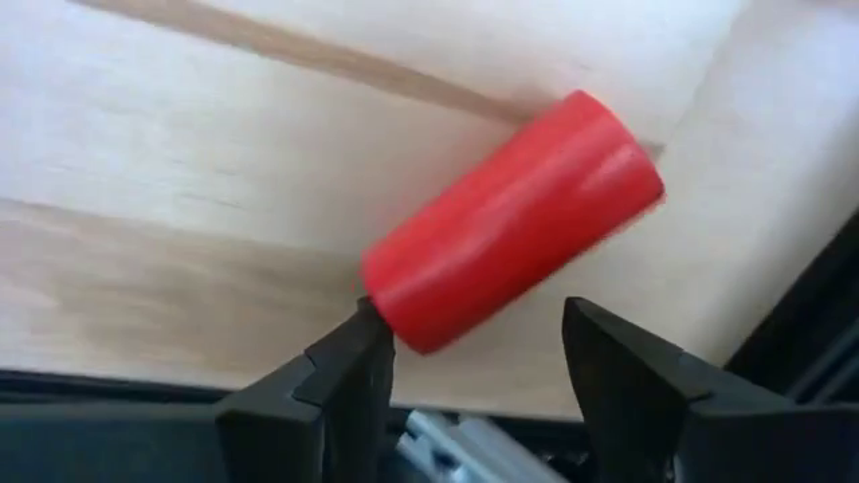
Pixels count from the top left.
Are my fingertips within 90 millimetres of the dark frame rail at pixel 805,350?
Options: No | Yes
No
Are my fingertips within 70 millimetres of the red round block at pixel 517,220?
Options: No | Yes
Yes
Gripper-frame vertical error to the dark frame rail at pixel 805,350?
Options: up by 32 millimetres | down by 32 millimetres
down by 32 millimetres
